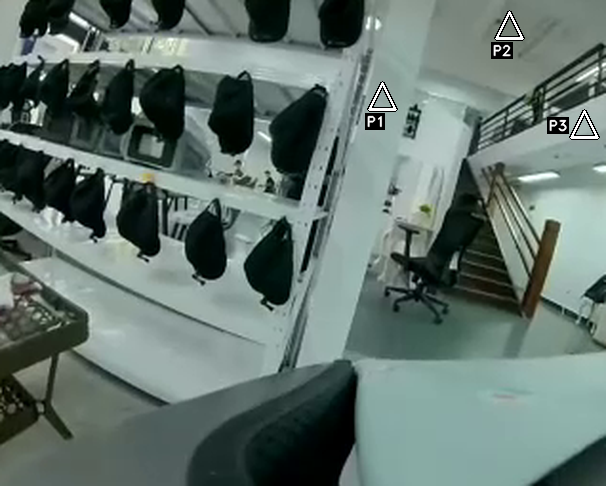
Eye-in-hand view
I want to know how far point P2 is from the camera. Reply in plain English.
About 4.03 meters.

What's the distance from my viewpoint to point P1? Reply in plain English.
About 1.22 meters from the camera.

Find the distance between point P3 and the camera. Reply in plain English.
2.29 meters, roughly.

